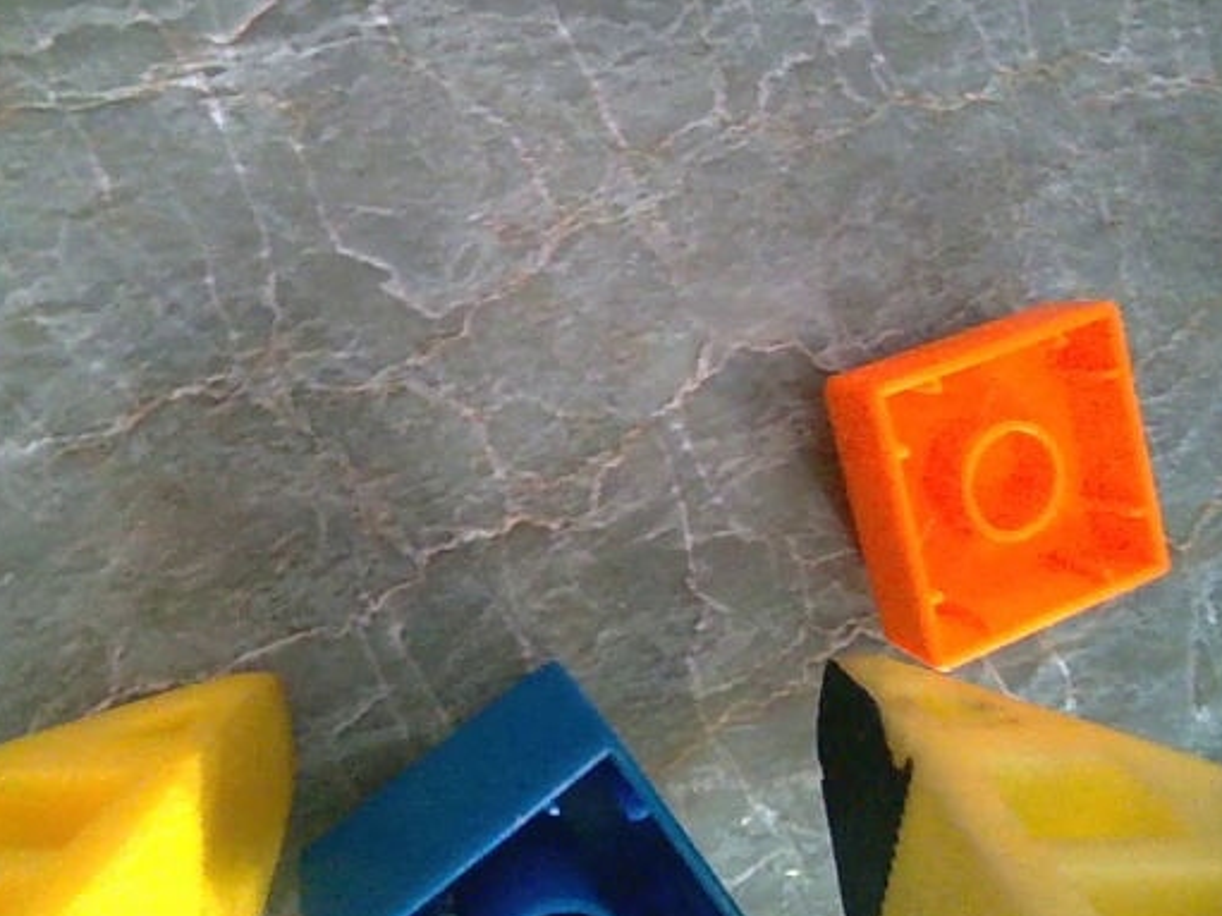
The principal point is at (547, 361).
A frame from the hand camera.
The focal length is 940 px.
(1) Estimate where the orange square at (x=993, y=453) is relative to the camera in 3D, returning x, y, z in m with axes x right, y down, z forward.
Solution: 0.049, 0.010, 0.102
